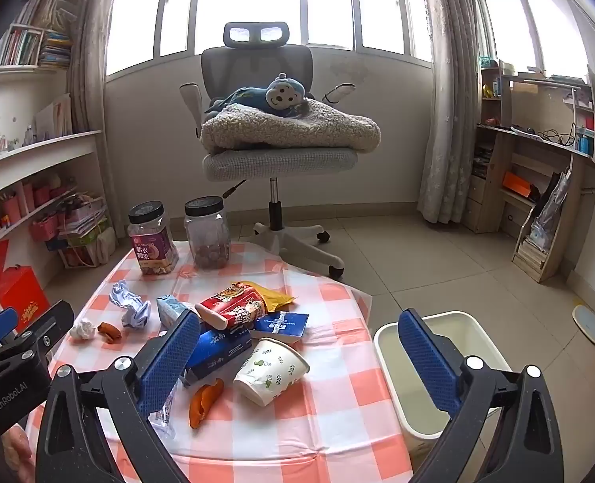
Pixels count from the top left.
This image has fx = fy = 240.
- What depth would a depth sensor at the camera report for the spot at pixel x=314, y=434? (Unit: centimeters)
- 22.8 cm.
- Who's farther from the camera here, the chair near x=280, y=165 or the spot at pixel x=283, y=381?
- Looks like the chair near x=280, y=165.
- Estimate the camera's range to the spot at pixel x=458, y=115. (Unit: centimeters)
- 103.0 cm.
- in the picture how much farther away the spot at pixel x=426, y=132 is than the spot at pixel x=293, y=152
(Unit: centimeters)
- The gap is 72.0 cm.
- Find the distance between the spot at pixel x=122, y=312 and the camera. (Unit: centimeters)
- About 41.3 cm.
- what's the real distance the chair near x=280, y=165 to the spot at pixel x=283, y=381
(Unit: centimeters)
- Roughly 51.5 cm in a straight line.
